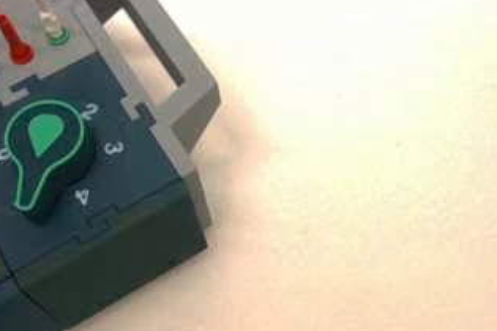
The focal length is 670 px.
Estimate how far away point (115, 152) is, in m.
0.364
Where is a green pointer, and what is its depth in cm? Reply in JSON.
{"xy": [46, 136], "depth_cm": 34.5}
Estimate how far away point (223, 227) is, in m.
0.442
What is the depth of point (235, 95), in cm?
47.9
